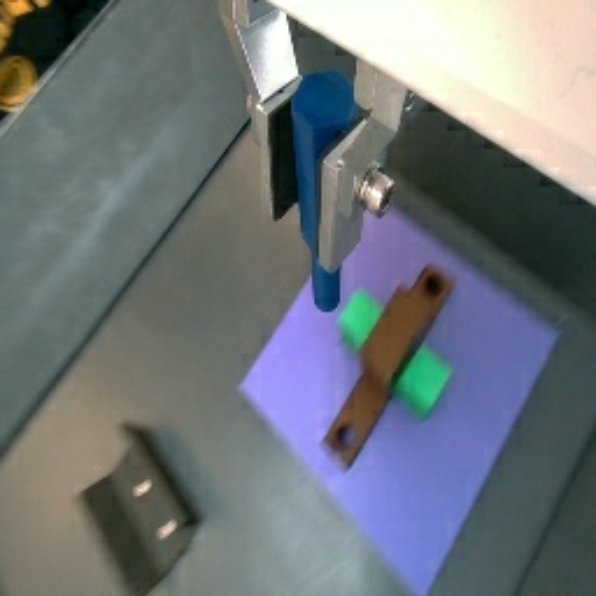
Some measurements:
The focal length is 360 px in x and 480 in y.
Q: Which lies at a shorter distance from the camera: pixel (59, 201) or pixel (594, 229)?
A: pixel (594, 229)
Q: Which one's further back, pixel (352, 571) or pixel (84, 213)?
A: pixel (84, 213)
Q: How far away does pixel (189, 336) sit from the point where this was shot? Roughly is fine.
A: 494 mm
